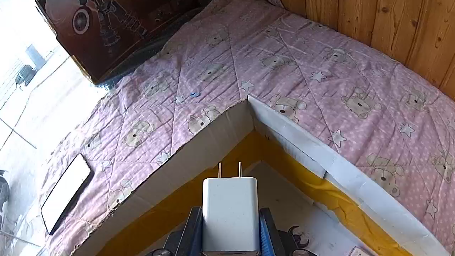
Direction check: does moving the white USB charger to the phone mean going left or right in the image?
Left.
Using the phone as the baseline, is the white USB charger farther from the camera or closer to it?
Closer.
Check this for me: is the white USB charger narrower than 4.5 centimeters? (Y/N)
Y.
